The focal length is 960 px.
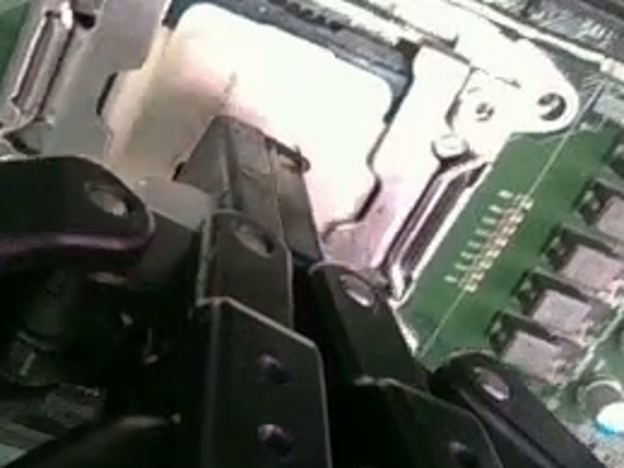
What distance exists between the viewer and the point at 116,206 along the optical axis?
0.11 m

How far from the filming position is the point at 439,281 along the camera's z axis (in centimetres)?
19.2

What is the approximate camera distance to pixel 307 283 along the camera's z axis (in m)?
0.13

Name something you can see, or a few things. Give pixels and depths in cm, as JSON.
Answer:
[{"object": "cpu", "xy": [290, 100], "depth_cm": 16.4}]

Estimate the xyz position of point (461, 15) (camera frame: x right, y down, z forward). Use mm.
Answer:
(25, -37, 166)

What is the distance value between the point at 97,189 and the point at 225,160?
0.122 ft

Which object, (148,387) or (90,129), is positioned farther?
(90,129)

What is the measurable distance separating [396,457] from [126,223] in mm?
40

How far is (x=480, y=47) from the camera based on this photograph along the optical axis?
0.17 m

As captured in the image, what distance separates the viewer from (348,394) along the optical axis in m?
0.11

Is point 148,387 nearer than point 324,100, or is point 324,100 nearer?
point 148,387

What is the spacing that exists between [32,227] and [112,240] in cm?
1.1

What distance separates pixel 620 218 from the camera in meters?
0.18

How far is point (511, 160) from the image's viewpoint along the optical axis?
182mm

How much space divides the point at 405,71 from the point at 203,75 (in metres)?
0.04

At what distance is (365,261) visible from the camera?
0.593 feet

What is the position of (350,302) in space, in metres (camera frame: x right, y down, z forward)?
(0.005, 0.009, 0.127)
